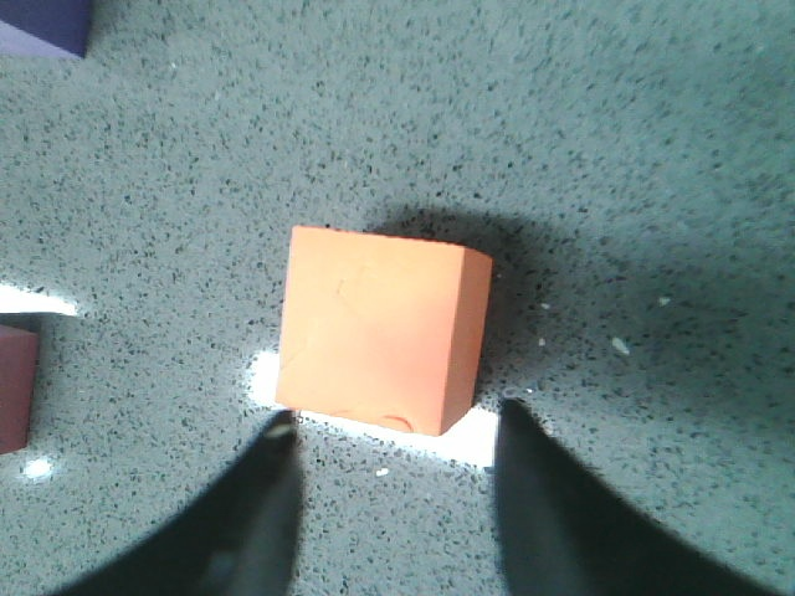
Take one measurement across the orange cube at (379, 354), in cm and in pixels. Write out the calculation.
Real span ≈ 6.0 cm
Edge pixels: (372, 423), (393, 238)
Span in pixels = √((393 - 372)² + (423 - 238)²) = 186 px
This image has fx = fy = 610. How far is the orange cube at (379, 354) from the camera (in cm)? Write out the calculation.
Depth = focal length · real span / span in pixels = 610 · 6.0 / 186 = 19.7 cm
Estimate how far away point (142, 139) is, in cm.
29.6
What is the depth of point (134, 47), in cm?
29.8
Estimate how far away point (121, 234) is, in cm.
29.8
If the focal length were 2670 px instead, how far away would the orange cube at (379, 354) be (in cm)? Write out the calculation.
Depth = focal length · real span / span in pixels = 2670 · 6.0 / 186 = 86.1 cm
